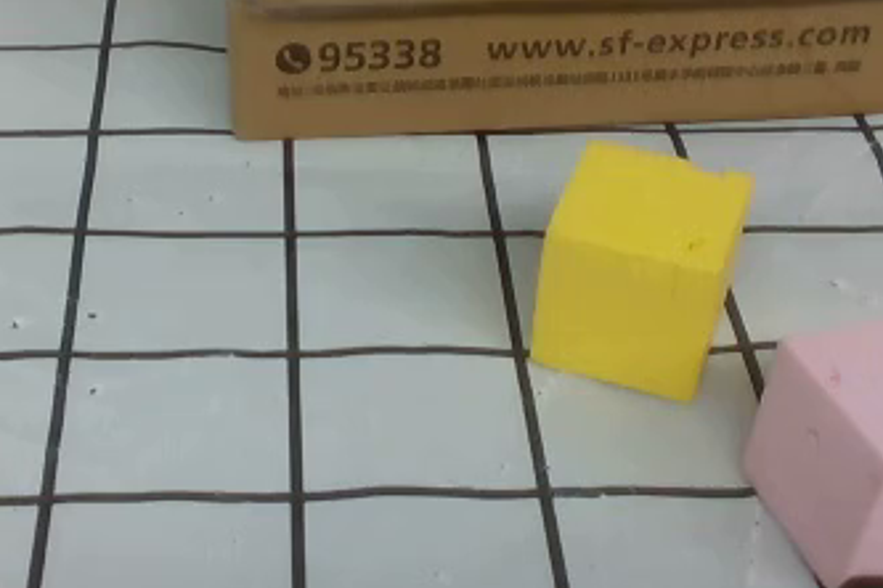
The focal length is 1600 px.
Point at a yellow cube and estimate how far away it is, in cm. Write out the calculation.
Pixel: (640, 242)
Edge pixels: (607, 379), (663, 156)
Size in the image = sqrt((663 - 607)^2 + (379 - 156)^2) = 230 px
Actual size ≈ 4.9 cm
Distance from the camera = focal length * actual size / size in the image = 1600 * 4.9 / 230 = 34.1 cm
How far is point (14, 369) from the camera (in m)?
0.342
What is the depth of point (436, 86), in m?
0.394
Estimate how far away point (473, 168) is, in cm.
39.8
